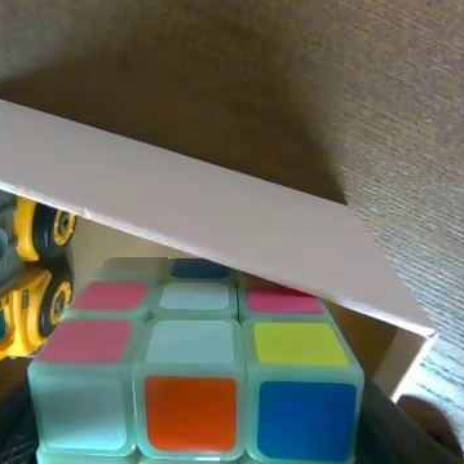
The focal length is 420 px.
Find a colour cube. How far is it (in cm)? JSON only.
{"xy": [79, 394], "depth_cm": 7.6}
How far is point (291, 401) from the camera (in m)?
0.074
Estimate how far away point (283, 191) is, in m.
0.177
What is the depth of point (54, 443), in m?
0.080
